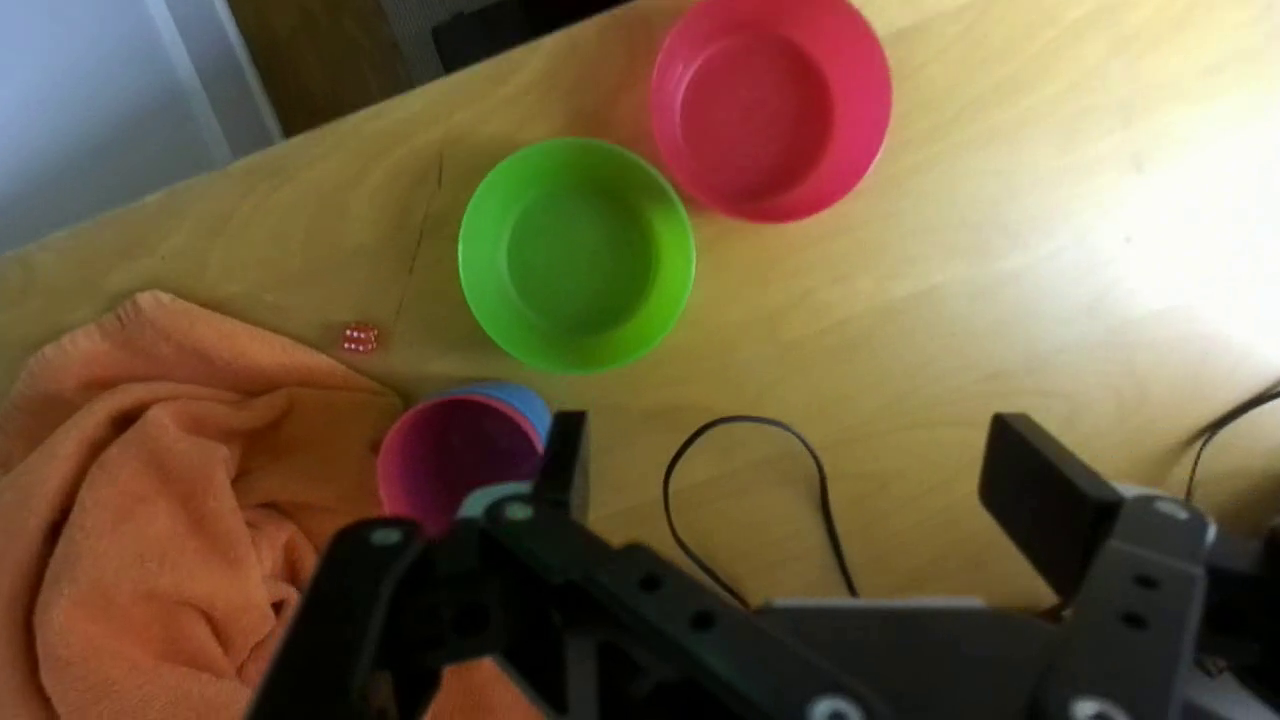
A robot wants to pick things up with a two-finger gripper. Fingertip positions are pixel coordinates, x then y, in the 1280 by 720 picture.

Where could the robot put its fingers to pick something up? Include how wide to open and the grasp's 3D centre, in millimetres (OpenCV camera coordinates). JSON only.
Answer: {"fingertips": [[333, 333], [396, 339]], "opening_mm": 36, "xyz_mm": [-159, -15, 418]}

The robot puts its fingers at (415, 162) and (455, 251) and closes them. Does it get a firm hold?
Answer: No

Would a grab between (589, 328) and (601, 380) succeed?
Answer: Yes

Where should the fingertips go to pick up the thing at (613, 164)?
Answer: [[567, 126], [574, 193]]

